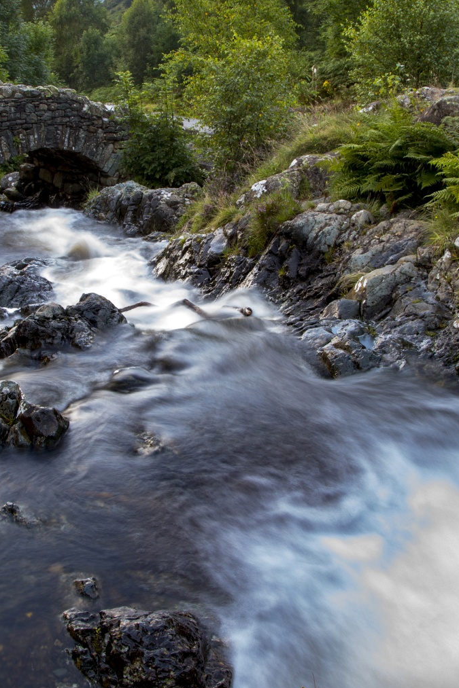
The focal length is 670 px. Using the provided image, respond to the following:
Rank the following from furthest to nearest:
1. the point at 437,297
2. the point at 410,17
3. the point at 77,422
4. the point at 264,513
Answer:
the point at 410,17 → the point at 437,297 → the point at 77,422 → the point at 264,513

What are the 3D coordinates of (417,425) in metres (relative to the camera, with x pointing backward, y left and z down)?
(-7.33, -1.97, 0.83)

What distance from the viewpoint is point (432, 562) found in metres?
5.63

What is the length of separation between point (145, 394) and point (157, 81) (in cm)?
1490

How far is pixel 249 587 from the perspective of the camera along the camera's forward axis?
17.0 ft

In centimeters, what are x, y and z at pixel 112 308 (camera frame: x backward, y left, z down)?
(-1035, 183, -57)

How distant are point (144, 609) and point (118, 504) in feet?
4.13

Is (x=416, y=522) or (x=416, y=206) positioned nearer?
(x=416, y=522)

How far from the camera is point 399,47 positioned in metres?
15.7

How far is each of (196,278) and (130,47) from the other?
62.9 meters

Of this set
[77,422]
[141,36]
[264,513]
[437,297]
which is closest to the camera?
[264,513]

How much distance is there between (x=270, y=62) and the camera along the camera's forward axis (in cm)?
1530

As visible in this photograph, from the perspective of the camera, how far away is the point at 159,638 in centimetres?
436

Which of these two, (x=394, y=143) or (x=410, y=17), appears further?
(x=410, y=17)

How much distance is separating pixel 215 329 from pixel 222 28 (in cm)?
3460

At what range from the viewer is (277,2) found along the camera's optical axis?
1709 inches

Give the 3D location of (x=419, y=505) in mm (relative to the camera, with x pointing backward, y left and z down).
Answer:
(-6289, -1682, 1419)

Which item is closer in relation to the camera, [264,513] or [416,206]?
[264,513]

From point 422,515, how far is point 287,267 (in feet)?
18.3

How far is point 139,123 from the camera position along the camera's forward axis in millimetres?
19299

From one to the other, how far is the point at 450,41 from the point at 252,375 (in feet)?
37.4

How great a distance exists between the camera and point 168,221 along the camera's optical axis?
16.7 metres

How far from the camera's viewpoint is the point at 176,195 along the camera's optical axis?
17297 millimetres
